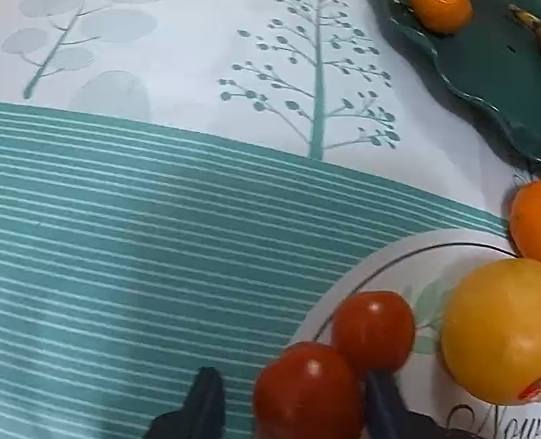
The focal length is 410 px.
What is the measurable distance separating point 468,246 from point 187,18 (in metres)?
0.17

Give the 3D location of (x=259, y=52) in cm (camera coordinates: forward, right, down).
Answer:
(18.7, -0.6, -8.1)

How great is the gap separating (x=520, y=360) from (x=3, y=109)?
0.712ft

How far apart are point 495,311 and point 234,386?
0.09 m

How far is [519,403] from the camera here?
0.12m

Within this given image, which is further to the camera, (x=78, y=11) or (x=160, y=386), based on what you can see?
(x=78, y=11)

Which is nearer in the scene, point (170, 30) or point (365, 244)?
point (365, 244)

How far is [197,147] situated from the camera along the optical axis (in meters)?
0.16

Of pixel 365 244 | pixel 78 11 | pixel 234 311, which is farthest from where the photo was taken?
pixel 78 11

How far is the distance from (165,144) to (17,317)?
0.08 metres

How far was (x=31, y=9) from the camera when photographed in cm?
17.4

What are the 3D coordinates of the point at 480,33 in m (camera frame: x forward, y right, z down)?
(0.238, 0.140, -0.133)

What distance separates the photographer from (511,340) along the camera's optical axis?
0.11m

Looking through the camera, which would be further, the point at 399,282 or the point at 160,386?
the point at 399,282

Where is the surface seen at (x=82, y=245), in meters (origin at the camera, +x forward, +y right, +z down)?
(0.133, -0.065, 0.007)

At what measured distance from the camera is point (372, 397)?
0.332 feet

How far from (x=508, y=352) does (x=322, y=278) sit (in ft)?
0.23

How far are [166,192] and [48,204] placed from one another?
4.5cm

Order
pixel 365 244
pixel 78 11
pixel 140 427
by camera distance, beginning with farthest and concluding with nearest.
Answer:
1. pixel 78 11
2. pixel 365 244
3. pixel 140 427

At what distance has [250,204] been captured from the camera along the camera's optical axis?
153 millimetres

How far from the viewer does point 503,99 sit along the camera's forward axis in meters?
0.21

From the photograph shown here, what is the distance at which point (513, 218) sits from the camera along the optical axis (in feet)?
0.55

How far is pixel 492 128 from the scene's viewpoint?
207 mm
